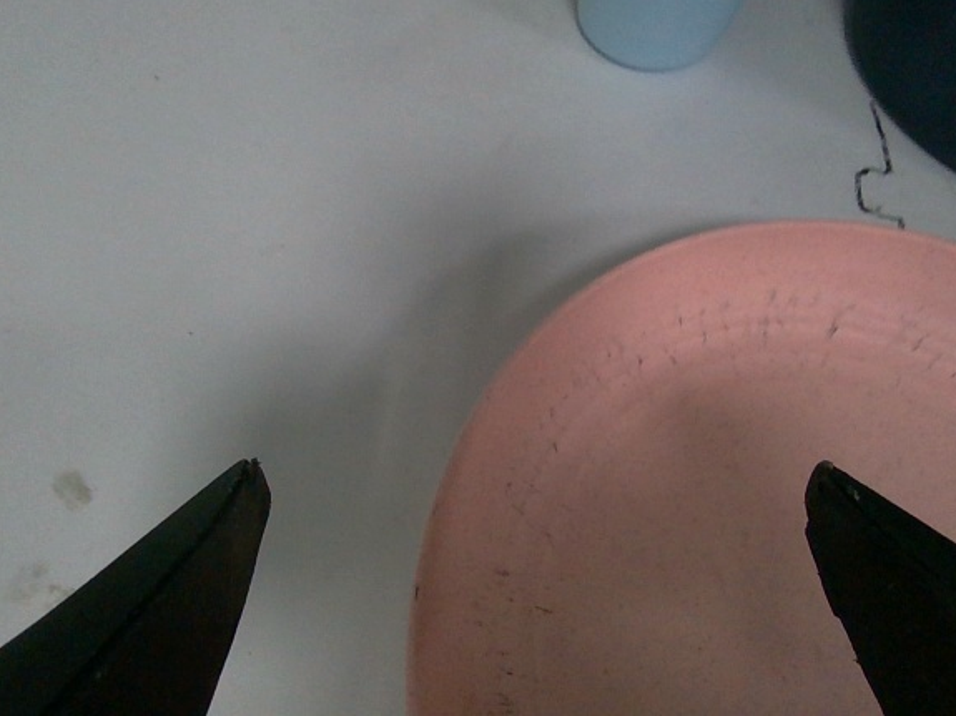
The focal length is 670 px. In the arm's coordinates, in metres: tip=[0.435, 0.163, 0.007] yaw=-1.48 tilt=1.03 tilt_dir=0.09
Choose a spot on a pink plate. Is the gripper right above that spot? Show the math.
Pink plate: at (615, 565)
Going straight down, the gripper lands at: (490, 551)
Error right in the picture ~ 0.034 m
Error up in the picture ~ -0.001 m
Picture right, in the arm's axes = (cos(yaw), sin(yaw)) = (cos(-1.48), sin(-1.48)) = (0.091, -0.996)
Picture up, in the arm's axes = (-sin(yaw), cos(yaw)) = (0.996, 0.091)
Move = error right * picture right + error up * picture up = 0.034 * (0.091, -0.996) + (-0.001) * (0.996, 0.091) = (0.002, -0.034) m
Goal = tip + move = (0.435, 0.163) + (0.002, -0.034) = (0.437, 0.129) m
Length of the move = sqrt(0.002**2 + (-0.034)**2) = 0.034 m
Lined up (within 0.02 m)? 0.034 >= 0.02, so no
